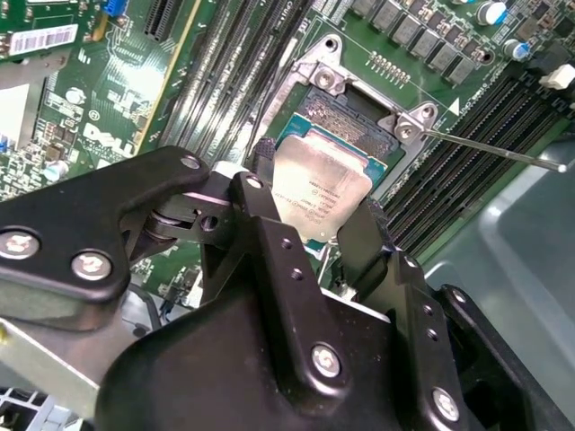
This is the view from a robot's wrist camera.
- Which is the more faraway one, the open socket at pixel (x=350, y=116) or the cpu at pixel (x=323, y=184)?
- the open socket
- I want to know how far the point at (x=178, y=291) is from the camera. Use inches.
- 9.4 in
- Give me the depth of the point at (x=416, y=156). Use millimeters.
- 180 mm
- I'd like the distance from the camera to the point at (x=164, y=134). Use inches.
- 6.9 in
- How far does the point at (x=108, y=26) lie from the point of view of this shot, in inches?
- 6.1 in
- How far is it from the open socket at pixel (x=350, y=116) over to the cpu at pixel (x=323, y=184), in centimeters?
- 4.5 cm
